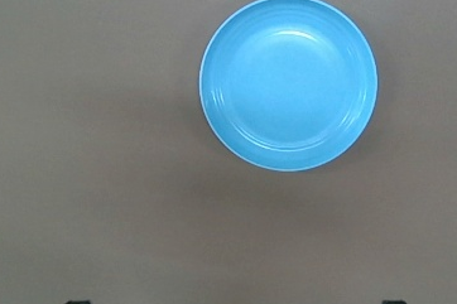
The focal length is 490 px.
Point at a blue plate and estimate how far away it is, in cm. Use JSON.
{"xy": [288, 71], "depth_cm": 55.6}
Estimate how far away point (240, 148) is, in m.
0.56
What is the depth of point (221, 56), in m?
0.55
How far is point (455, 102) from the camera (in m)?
0.57
